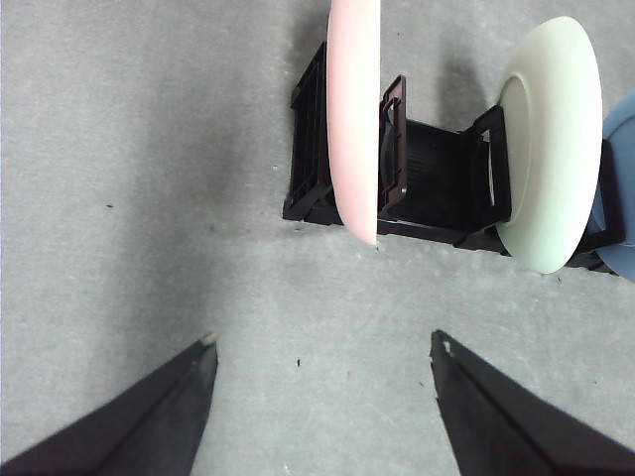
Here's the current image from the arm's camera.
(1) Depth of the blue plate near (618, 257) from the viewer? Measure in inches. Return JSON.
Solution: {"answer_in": 17.0}
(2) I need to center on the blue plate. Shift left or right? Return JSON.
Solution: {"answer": "right"}
